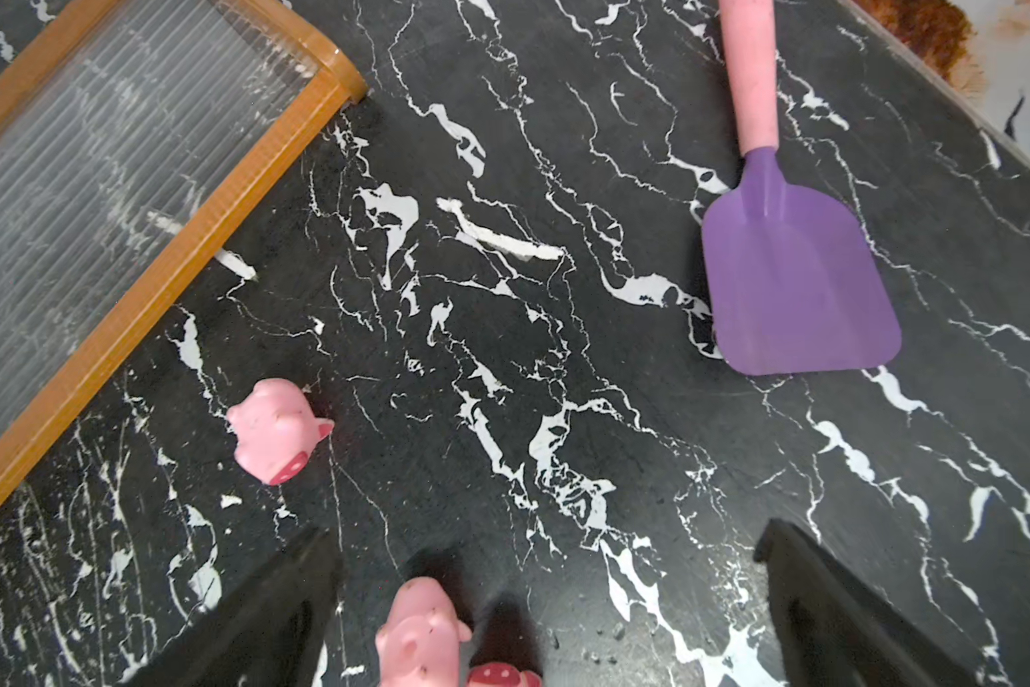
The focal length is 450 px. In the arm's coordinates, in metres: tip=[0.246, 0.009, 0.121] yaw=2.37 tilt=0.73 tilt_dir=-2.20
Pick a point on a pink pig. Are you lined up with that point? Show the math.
Pink pig: at (279, 429)
Where the gripper would land if lowered straight down: (583, 479)
Gap right in the picture ≈ -0.130 m
Gap up in the picture ≈ 0.019 m
Picture right, in the arm's axes = (cos(yaw), sin(yaw)) = (cos(2.37), sin(2.37)) = (-0.717, 0.697)
Picture up, in the arm's axes = (-sin(yaw), cos(yaw)) = (-0.697, -0.717)
Move = gap right × picture right + gap up × picture up = -0.130 × (-0.717, 0.697) + 0.019 × (-0.697, -0.717) = (0.080, -0.104) m
Goal = tip + move = (0.246, 0.009) + (0.080, -0.104) = (0.326, -0.095) m
Length of the move = √(0.080² + (-0.104)²) = 0.131 m
Lined up (within 0.02 m)? 0.131 ≥ 0.02, so no
